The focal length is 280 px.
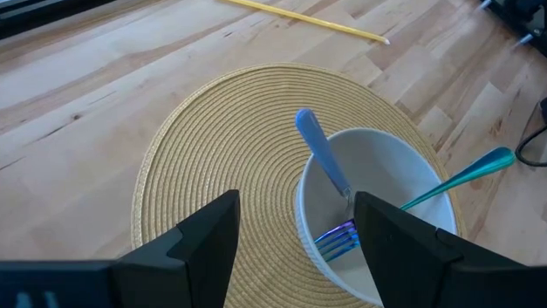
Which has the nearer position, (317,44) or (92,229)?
(92,229)

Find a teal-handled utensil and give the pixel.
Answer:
(458,175)

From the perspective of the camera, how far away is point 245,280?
28.1 cm

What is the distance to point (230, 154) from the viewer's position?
12.98 inches

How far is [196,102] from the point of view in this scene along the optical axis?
0.34m

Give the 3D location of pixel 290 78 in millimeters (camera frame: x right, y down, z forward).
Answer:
(23, -107, 401)

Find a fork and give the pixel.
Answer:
(326, 163)

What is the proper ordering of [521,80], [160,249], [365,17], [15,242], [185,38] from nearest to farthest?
1. [160,249]
2. [15,242]
3. [185,38]
4. [365,17]
5. [521,80]

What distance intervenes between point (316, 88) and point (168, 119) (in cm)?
20.6

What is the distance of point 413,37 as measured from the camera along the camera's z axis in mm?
529

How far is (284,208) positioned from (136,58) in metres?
0.26

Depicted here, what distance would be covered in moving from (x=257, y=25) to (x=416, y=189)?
31.9 centimetres

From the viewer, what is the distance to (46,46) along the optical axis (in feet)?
1.06

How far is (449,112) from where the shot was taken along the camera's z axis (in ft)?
1.54

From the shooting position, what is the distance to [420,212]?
307mm

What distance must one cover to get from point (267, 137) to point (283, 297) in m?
0.18

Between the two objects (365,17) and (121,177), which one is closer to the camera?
(121,177)

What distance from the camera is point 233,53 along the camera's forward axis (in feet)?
1.29

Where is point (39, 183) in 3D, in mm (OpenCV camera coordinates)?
(-222, 28, 268)
